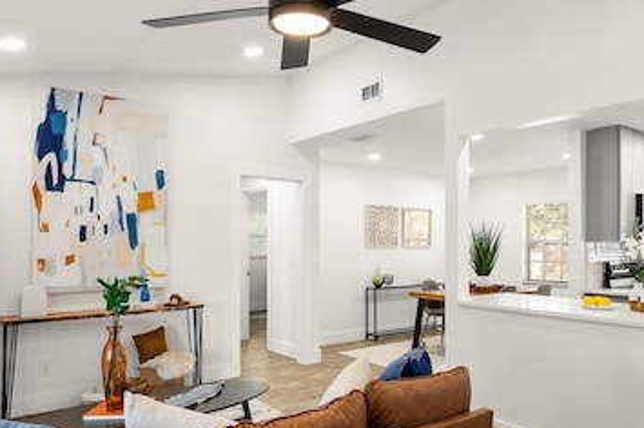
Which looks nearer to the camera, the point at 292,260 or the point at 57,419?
the point at 57,419

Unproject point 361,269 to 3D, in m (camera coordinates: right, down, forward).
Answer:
(0.57, 0.78, 7.99)

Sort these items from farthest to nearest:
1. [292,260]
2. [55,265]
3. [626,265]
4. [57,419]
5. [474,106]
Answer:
[292,260] → [626,265] → [55,265] → [474,106] → [57,419]

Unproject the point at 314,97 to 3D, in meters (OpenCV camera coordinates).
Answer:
(-0.06, -1.12, 5.65)

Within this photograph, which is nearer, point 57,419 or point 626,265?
point 57,419

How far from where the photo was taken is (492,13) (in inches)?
151

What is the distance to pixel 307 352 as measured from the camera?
624 centimetres

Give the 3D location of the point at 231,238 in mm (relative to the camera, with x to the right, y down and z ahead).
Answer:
(-859, 244, 5583)

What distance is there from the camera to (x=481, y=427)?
2211mm

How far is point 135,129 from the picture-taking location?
203 inches

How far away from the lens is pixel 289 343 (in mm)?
6763

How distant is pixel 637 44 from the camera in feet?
9.93

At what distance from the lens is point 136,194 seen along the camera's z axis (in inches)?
201

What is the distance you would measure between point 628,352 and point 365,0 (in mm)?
2778

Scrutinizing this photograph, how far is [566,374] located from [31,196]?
4.12 metres

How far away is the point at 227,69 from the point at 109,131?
1.18 m

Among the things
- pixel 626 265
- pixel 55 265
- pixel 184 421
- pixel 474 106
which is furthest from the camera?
pixel 626 265

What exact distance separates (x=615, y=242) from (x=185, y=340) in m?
4.16

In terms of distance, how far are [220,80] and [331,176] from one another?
2.49 m

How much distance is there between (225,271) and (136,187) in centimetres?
113

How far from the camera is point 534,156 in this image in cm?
747

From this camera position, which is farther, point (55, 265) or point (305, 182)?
point (305, 182)

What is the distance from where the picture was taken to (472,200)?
9800mm
